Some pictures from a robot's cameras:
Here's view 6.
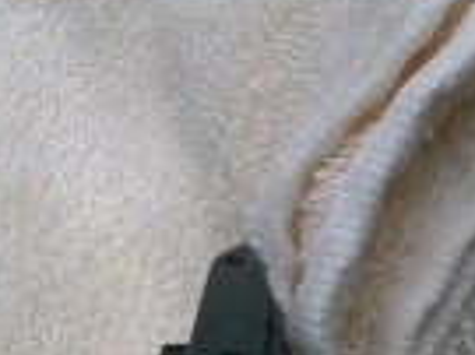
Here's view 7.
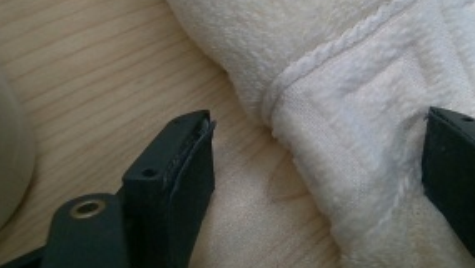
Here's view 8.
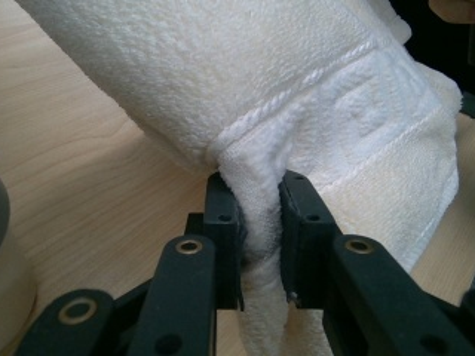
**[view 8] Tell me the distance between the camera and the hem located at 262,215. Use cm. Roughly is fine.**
9cm

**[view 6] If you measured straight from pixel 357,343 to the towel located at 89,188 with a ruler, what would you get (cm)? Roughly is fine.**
7cm

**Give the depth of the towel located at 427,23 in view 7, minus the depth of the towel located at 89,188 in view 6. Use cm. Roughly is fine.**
-3cm

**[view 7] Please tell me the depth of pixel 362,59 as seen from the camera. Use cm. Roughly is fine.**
10cm

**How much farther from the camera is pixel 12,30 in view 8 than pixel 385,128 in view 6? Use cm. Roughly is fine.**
20cm

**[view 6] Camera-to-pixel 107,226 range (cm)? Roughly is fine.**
13cm

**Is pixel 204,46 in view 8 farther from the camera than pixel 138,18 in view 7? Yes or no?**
no

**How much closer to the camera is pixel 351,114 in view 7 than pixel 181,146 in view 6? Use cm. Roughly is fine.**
3cm

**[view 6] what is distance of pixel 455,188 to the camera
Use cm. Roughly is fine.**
8cm

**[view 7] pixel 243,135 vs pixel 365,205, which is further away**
pixel 243,135

